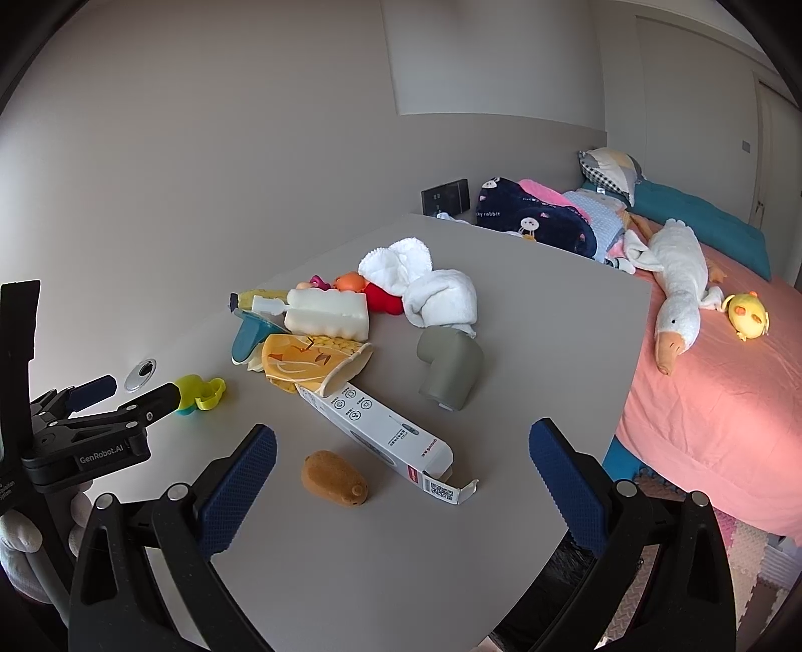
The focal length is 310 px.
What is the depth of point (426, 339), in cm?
26.5
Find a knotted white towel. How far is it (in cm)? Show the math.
Location: (441, 297)
Endpoints: (404, 292), (476, 305)
Apparent size = sqrt((476 - 404)^2 + (305 - 292)^2) = 73 px
Real size: about 6.9 cm
Distance from the camera = focal length * real size / apparent size = 310 * 6.9 / 73 = 29.3 cm
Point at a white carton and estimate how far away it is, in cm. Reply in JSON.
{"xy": [421, 458], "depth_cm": 17.8}
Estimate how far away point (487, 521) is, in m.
0.163
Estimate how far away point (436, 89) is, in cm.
50.6
